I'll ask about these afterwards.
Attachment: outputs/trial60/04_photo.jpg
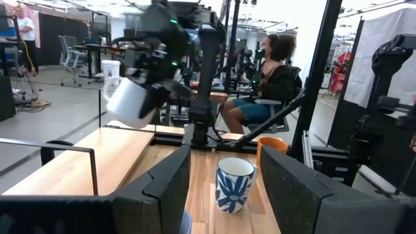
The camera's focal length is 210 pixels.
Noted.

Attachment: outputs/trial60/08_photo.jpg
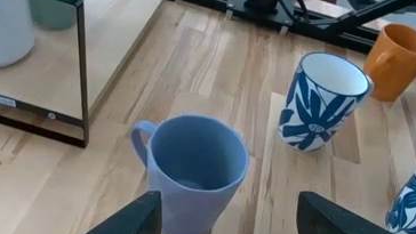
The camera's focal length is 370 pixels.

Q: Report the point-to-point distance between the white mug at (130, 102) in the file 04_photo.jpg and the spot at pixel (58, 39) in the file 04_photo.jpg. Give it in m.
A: 6.0
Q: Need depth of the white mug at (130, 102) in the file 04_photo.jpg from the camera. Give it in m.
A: 0.4
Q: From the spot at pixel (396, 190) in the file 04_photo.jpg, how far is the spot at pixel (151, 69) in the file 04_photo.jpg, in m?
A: 2.8
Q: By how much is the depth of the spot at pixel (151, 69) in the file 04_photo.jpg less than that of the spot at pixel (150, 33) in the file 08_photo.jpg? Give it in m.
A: 0.2
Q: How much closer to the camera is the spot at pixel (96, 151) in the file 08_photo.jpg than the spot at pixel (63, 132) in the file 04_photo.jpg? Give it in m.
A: 2.3
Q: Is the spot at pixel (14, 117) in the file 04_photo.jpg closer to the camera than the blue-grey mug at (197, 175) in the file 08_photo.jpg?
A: no
